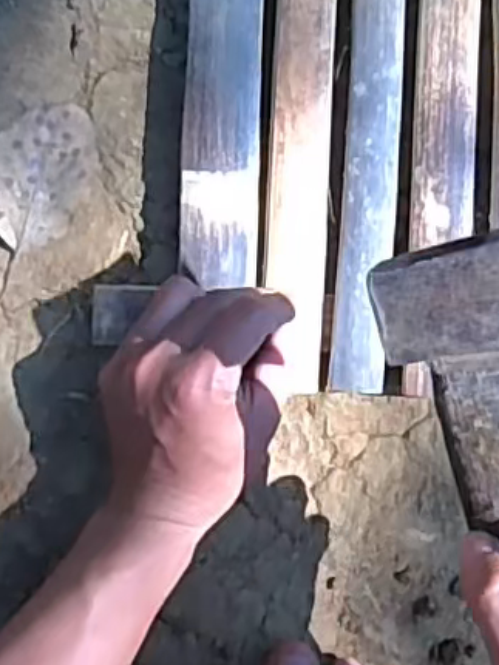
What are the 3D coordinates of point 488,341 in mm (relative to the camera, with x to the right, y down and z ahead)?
(89, 3, 318)

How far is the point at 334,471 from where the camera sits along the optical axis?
495 mm

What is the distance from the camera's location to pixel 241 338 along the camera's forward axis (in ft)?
1.32

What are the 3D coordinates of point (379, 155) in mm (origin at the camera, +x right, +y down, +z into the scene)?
(72, -99, 467)

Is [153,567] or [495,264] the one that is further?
[153,567]

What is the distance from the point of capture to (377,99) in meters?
0.47

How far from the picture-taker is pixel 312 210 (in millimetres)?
466

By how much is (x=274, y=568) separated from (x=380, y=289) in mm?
221

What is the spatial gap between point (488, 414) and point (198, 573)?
215 mm

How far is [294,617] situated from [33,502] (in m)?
0.15

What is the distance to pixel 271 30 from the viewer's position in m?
0.46

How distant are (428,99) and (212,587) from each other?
289 millimetres

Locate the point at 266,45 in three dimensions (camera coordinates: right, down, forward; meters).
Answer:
(0.009, -0.159, 0.462)

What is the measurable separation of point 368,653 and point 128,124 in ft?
1.06

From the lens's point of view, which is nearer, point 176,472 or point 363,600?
point 176,472

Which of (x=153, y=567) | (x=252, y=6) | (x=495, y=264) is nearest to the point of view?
(x=495, y=264)

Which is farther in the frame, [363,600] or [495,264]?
[363,600]

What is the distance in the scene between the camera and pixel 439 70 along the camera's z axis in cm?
46.3

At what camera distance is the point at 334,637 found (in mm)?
498

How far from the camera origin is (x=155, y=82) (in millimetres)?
485

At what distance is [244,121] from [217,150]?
0.02 meters

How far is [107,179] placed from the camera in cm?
48.4

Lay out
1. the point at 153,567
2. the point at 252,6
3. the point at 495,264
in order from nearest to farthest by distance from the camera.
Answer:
the point at 495,264 → the point at 153,567 → the point at 252,6
